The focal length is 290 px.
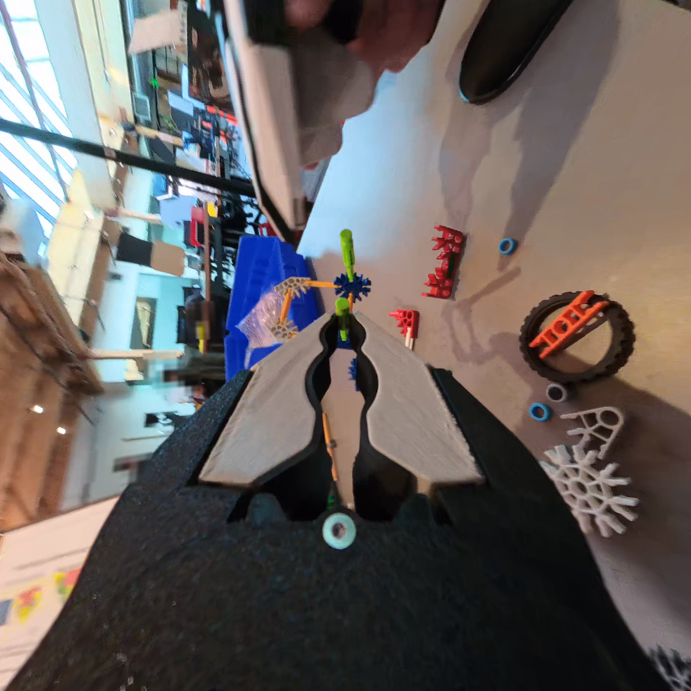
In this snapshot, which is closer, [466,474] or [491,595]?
[491,595]

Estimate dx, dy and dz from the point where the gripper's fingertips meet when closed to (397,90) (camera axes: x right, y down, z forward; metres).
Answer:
(0.050, -0.228, 0.124)

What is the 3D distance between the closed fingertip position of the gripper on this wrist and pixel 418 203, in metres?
0.154

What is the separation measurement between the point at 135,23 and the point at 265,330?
202.6 cm

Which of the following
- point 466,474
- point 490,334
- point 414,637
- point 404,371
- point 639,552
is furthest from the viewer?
point 490,334

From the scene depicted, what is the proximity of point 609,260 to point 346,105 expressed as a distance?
139 millimetres

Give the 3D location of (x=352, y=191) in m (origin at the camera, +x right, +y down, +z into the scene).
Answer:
(0.008, -0.186, 0.351)

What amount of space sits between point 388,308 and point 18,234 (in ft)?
15.850

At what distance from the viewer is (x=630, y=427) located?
0.124 m

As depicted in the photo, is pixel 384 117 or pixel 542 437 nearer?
pixel 542 437

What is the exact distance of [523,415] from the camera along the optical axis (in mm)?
165

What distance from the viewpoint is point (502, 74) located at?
17.5cm

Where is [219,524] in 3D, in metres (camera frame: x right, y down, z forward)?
(-0.024, 0.034, 0.056)

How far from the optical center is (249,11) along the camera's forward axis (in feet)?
0.331

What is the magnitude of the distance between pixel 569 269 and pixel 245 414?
0.544 feet

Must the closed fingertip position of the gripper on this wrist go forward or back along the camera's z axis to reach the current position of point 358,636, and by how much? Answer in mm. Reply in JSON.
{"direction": "back", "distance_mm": 112}

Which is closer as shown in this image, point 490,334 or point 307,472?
point 307,472

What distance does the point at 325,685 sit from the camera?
3.6cm

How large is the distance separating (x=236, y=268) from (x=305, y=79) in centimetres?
41.3

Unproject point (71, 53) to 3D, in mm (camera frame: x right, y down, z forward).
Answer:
(-4108, -4377, 4345)

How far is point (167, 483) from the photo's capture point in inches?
2.46

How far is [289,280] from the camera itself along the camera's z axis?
0.181m

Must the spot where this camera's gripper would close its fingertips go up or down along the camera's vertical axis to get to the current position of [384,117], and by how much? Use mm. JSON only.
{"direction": "up", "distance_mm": 216}

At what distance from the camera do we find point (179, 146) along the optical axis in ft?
15.957

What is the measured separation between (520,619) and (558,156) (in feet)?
0.649

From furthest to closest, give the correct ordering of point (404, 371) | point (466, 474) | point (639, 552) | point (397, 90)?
1. point (397, 90)
2. point (639, 552)
3. point (404, 371)
4. point (466, 474)

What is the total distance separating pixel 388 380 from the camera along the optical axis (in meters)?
0.091
